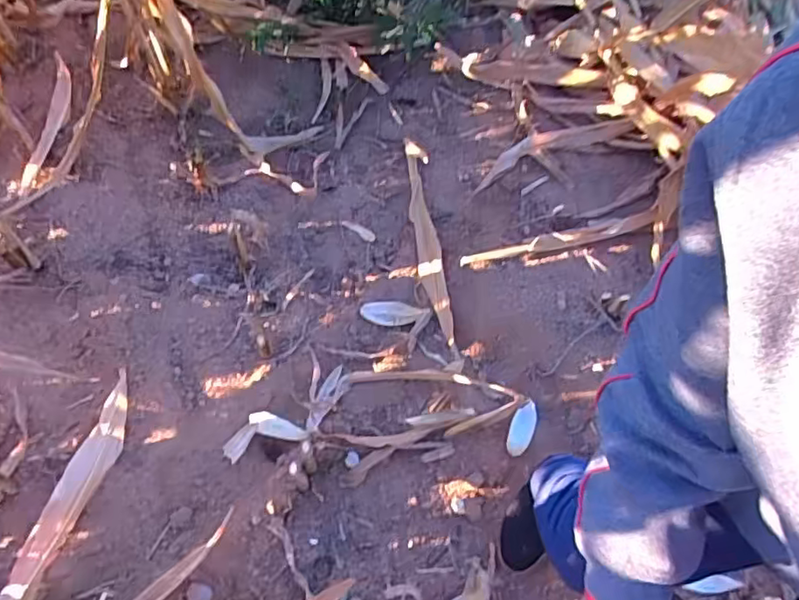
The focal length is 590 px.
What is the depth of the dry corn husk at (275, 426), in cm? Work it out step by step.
Endpoints: (248, 415), (304, 440)
Actual size ~ 12.7 cm
Apparent size = sqrt((304 - 248)**2 + (440 - 415)**2) = 61 px
Distance = focal length * actual size / apparent size = 590 * 12.7 / 61 = 122.8 cm
